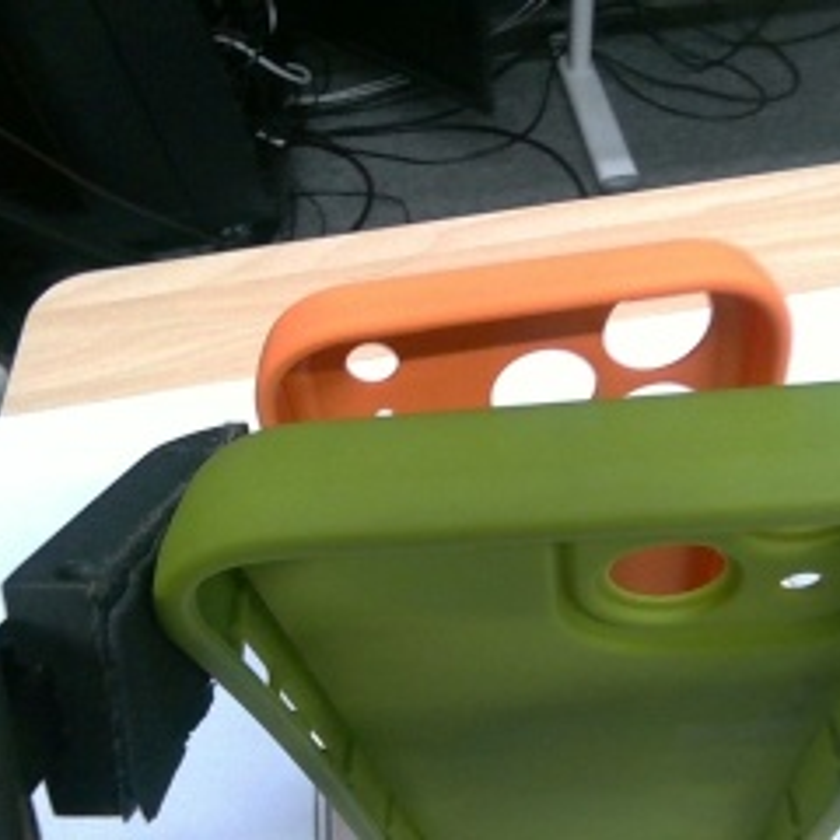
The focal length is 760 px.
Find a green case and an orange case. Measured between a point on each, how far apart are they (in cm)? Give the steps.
Green case: at (596, 621), depth ≈ 8.5 cm
Orange case: at (467, 320), depth ≈ 9.8 cm
Difference in the image plane ≈ 3.8 cm
Depth difference = 9.8 − 8.5 = 1.3 cm
Distance = √(difference in the image plane² + depth difference²) = √(3.8² + 1.3²) = 4.0 cm
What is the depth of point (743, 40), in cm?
160.3
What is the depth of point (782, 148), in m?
1.404
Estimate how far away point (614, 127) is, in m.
1.423
